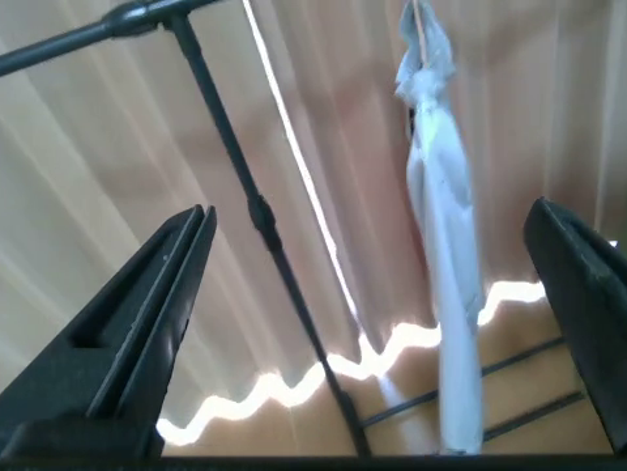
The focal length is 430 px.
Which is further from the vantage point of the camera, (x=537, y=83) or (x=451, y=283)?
(x=537, y=83)

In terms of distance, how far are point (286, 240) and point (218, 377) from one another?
18.42 inches

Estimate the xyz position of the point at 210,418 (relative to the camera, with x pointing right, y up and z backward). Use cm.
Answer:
(-29.8, -53.3, -124.5)

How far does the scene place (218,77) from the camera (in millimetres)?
722

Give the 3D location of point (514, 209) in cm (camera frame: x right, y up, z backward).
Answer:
(50.3, 6.5, -102.5)

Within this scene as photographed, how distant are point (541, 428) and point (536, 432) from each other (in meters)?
0.02

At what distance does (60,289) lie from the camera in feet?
2.94

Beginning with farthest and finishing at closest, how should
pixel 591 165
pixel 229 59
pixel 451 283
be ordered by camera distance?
pixel 591 165 → pixel 229 59 → pixel 451 283

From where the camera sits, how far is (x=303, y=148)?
836mm

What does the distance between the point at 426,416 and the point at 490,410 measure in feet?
0.57

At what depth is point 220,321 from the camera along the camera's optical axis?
1034mm

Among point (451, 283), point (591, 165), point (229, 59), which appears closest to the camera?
point (451, 283)

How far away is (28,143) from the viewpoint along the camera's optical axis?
2.375 feet

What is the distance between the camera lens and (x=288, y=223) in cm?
91.7

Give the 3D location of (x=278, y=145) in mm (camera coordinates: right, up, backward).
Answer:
(-64, 171, -808)

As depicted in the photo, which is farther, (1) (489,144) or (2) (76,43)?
(1) (489,144)

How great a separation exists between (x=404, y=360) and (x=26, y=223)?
1020 mm

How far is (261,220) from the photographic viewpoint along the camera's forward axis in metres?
0.62

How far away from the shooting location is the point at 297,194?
880 mm

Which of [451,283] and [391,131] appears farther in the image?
[391,131]

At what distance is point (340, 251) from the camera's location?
1009 millimetres

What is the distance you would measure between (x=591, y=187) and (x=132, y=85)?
1076 mm

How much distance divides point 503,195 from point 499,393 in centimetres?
53.3
